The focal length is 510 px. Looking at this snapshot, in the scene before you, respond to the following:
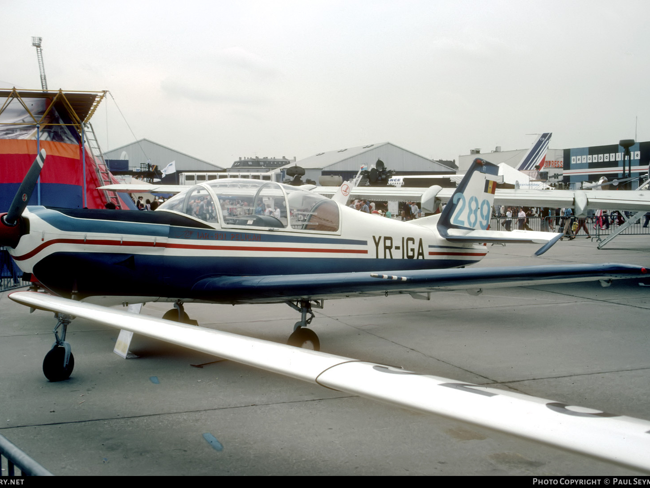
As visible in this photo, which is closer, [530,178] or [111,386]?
[111,386]

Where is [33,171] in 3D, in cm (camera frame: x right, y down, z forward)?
(-298, -74, 517)

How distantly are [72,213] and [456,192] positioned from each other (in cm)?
582

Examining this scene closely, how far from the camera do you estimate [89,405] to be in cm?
431

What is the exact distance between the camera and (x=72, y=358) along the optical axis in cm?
505

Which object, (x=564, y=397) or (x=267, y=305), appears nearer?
(x=564, y=397)

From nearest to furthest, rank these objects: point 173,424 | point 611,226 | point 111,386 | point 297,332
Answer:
point 173,424 < point 111,386 < point 297,332 < point 611,226

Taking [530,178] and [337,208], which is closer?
[337,208]

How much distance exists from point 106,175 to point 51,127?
3291 millimetres

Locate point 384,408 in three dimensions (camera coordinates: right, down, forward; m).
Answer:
(0.50, 1.38, 4.31)

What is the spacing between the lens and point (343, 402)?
4.47m

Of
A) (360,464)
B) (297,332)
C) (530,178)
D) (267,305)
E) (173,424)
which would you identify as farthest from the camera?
(530,178)

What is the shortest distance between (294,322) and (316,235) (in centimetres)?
181

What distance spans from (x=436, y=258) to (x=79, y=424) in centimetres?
550

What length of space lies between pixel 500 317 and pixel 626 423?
6.53 metres

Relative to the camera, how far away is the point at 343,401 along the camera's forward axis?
4496 millimetres

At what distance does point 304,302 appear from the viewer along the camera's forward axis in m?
5.88

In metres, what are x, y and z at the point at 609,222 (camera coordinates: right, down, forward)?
(17.52, -1.33, 31.79)

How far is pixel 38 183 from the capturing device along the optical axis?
13.2 m

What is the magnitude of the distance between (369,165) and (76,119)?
48949mm

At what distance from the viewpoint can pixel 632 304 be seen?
8.96 meters

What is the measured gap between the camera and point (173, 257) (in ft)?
18.3

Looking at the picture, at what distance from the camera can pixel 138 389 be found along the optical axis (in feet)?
15.5
